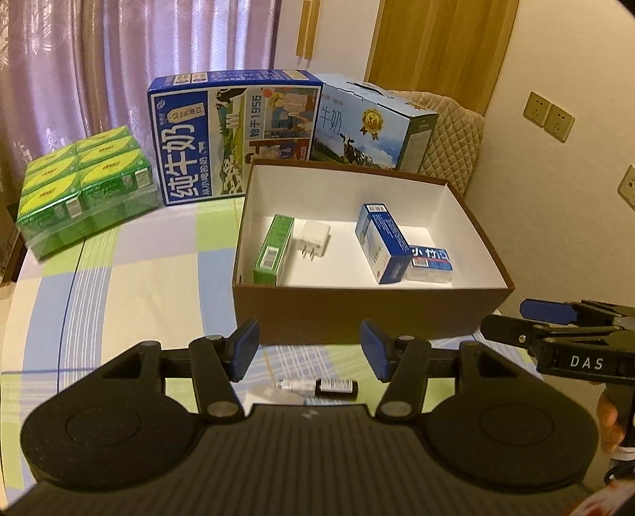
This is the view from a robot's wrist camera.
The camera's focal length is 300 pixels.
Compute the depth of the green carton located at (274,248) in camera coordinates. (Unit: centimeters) The depth is 39.0 cm.
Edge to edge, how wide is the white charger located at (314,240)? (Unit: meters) I'd estimate 0.041 m.
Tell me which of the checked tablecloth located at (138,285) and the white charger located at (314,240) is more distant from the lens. The white charger is more distant.
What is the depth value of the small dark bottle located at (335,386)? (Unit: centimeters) Around 30.4 cm.
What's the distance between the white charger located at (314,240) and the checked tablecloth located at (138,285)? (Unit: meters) approx 0.277 m
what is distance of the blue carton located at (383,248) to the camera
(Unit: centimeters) 41.7 cm or so.
